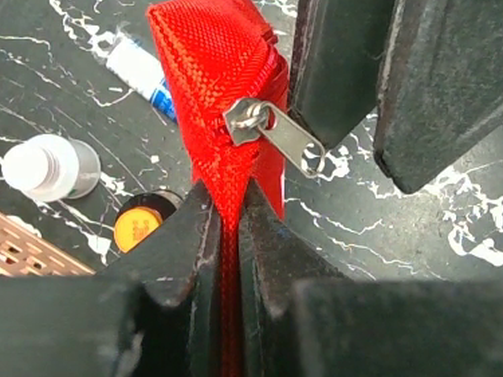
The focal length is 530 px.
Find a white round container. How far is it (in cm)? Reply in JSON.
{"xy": [51, 168], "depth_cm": 33.3}
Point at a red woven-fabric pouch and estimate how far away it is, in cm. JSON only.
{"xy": [215, 40], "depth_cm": 10.7}
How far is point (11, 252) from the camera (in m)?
0.363
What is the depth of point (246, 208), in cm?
11.3
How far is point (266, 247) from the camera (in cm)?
9.1
